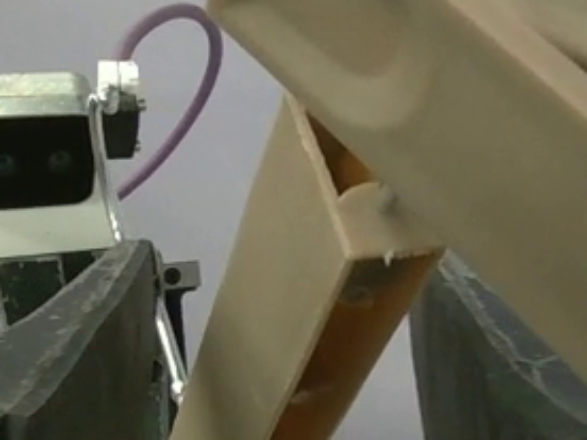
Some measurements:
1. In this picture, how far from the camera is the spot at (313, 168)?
From the lens, the spot at (313, 168) is about 10.0 cm away.
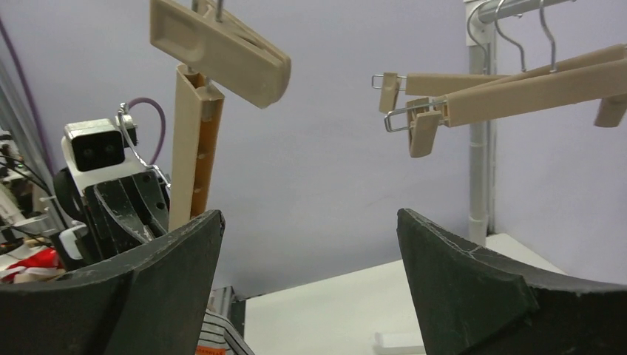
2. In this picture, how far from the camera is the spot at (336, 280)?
From the lens, the spot at (336, 280) is about 79.5 cm away.
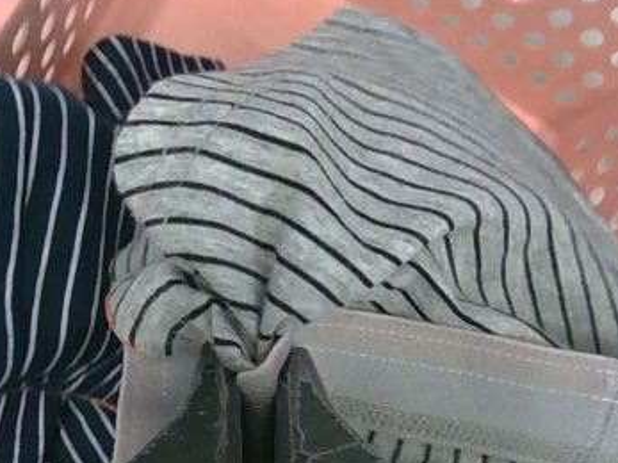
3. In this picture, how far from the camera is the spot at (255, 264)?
From the lens, the spot at (255, 264) is about 14.0 cm away.
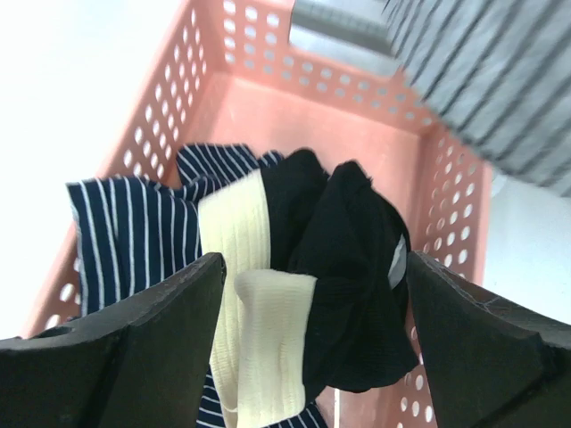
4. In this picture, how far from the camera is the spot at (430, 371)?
From the lens, the spot at (430, 371) is about 11.6 cm away.
